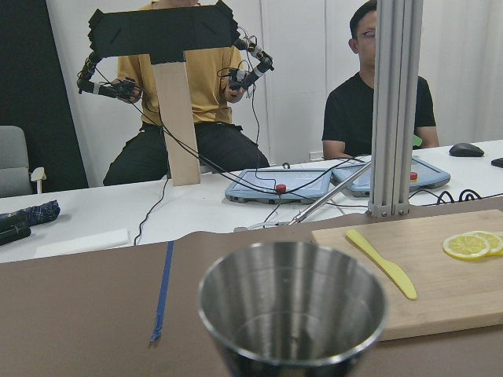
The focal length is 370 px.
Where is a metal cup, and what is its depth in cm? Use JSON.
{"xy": [292, 309], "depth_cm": 21.8}
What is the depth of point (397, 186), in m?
0.64
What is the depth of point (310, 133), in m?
2.62
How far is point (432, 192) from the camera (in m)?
1.01
